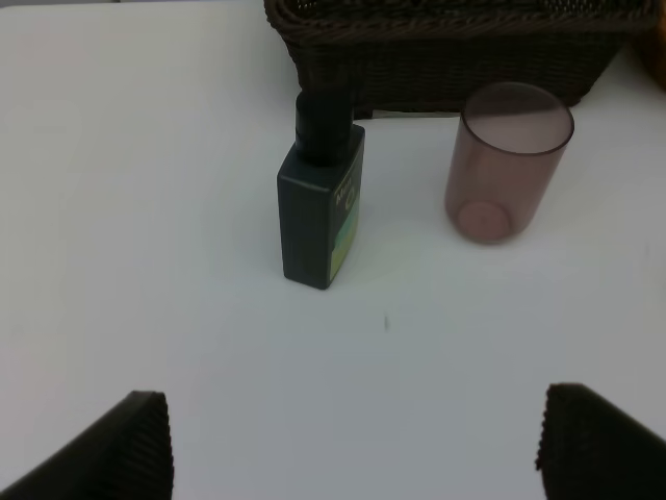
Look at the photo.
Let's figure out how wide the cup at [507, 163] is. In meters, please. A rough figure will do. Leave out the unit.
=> 0.06
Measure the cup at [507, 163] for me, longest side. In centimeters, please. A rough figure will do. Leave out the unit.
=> 11
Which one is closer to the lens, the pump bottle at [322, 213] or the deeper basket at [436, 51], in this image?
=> pump bottle
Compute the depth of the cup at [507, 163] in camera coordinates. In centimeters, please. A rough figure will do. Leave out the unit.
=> 38
